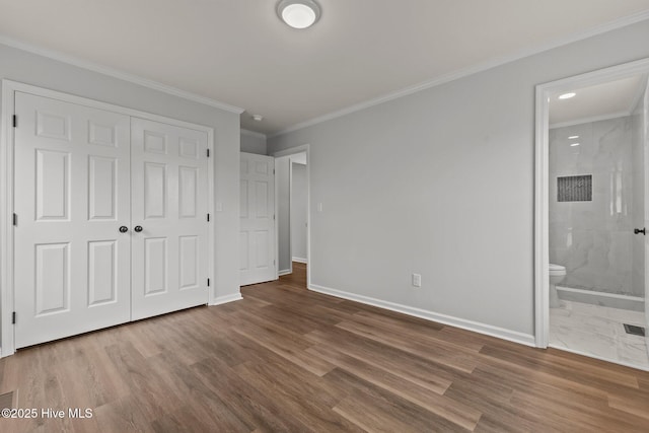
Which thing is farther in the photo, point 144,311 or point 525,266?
point 144,311

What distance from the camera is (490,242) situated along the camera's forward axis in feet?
8.77

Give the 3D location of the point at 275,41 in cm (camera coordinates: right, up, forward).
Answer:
(-39, 140, 230)

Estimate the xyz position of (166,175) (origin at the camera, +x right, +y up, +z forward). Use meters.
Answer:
(-1.73, 0.45, 3.16)

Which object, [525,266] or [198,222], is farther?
[198,222]

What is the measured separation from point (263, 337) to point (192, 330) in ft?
2.42

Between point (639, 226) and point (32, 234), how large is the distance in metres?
5.85

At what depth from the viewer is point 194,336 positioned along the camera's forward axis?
2.62 metres

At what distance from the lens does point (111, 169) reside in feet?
9.11

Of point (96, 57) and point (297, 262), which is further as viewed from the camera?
point (297, 262)

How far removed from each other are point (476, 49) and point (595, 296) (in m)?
3.58

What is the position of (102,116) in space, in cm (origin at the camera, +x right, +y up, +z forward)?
(-211, 96, 274)

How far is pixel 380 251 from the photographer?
3.48 m

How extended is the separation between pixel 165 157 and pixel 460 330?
3542 mm

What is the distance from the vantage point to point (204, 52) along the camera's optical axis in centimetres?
248

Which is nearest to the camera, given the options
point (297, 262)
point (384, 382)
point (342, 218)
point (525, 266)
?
point (384, 382)

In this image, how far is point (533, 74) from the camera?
2434 millimetres

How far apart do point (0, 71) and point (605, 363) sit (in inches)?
204

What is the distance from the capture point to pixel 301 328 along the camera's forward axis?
9.23 feet

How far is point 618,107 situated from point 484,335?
11.1 ft

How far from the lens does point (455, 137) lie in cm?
288

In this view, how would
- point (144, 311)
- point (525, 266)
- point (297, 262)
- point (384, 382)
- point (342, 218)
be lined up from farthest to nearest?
1. point (297, 262)
2. point (342, 218)
3. point (144, 311)
4. point (525, 266)
5. point (384, 382)

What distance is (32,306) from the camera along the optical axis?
239cm
